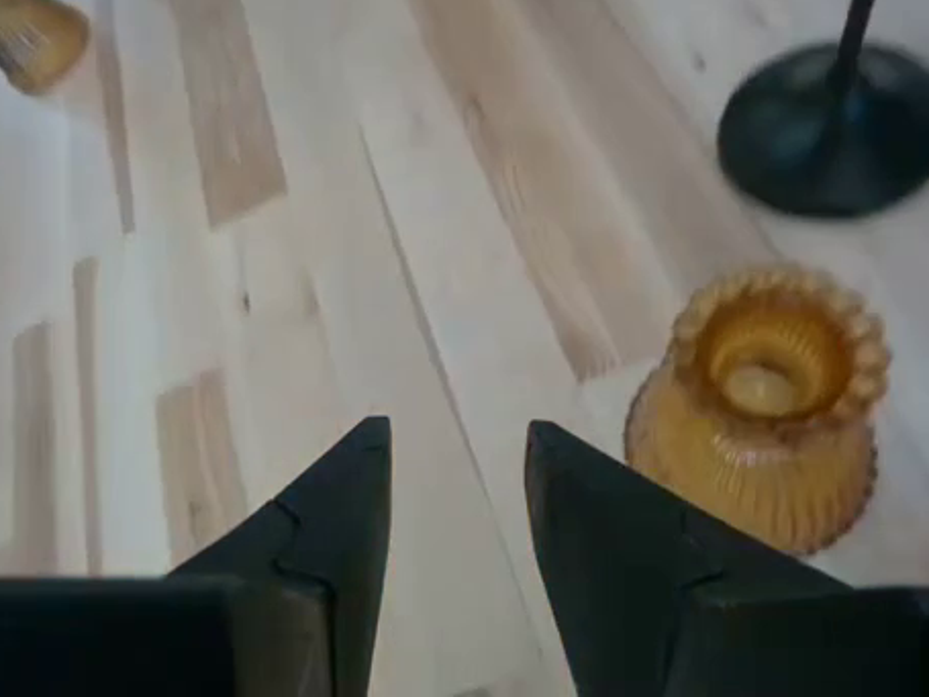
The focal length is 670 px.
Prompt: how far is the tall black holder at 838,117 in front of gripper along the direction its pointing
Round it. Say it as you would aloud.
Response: twelve centimetres

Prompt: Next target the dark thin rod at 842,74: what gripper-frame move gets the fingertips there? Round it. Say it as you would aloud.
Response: right thirteen centimetres, up six centimetres, forward twelve centimetres

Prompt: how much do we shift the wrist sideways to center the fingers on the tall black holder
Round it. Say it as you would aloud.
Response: right thirteen centimetres

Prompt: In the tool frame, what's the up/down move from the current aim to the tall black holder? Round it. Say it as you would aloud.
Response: up five centimetres

